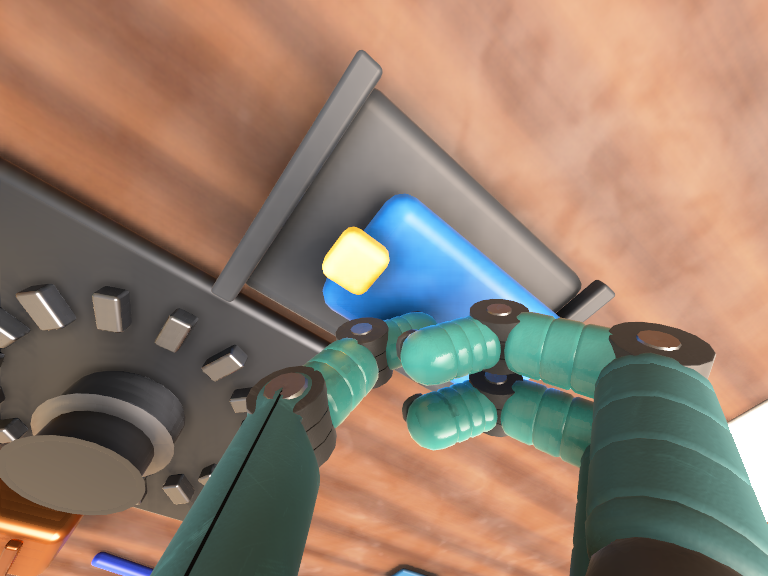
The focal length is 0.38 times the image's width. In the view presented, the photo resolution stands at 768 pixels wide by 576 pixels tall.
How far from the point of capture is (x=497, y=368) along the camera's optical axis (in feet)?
0.28

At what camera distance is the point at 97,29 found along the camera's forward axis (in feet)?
0.40

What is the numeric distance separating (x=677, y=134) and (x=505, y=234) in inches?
4.08

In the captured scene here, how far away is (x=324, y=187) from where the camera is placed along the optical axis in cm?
12.3

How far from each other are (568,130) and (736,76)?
7.5 cm

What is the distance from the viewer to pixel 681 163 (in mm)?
158

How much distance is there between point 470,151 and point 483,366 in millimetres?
110

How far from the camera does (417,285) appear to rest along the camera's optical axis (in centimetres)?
11.9

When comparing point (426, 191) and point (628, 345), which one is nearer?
point (628, 345)

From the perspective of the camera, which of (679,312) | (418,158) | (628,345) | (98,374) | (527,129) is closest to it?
(628,345)

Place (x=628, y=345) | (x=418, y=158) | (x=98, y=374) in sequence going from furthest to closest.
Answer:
(x=98, y=374)
(x=418, y=158)
(x=628, y=345)

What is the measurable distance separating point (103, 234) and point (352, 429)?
0.19 metres

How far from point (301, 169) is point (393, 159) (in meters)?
0.04

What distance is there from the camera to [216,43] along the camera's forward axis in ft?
0.41

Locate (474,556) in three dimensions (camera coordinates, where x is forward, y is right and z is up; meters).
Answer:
(0.339, 0.098, -0.290)

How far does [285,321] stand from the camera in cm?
17.9

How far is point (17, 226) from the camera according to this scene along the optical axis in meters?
0.14

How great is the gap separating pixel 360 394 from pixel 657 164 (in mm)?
184

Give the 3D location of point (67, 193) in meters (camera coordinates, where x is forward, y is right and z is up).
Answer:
(0.148, -0.149, 0.045)

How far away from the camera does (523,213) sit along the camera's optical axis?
0.17 m

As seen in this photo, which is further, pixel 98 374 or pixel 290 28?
pixel 98 374

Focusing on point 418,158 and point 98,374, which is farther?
point 98,374

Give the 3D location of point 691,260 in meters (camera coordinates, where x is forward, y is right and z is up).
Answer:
(0.184, 0.181, 0.016)
